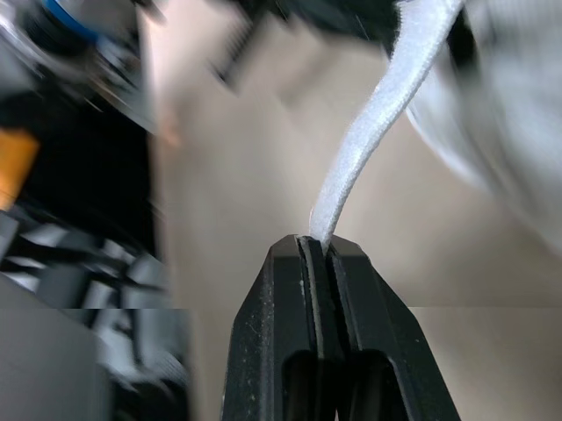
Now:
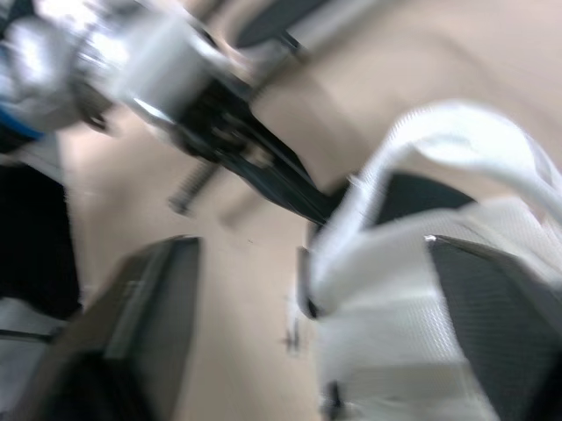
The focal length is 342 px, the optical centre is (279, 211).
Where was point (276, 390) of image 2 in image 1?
hidden
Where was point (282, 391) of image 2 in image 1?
hidden
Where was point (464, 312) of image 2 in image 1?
on the gripper
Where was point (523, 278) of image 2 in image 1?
on the gripper
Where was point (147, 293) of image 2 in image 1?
on the gripper
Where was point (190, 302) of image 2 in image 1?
on the gripper
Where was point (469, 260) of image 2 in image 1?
on the gripper
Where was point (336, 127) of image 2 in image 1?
out of view
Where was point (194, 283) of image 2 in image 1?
on the gripper
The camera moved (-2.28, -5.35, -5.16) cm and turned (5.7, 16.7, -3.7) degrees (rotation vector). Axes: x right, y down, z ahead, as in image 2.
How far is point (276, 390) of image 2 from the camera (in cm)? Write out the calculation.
In image 1: hidden, so can't triangulate
Estimated depth ≈ 18.7 cm
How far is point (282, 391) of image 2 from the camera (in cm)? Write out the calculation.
In image 1: hidden, so can't triangulate
Estimated depth ≈ 18.6 cm
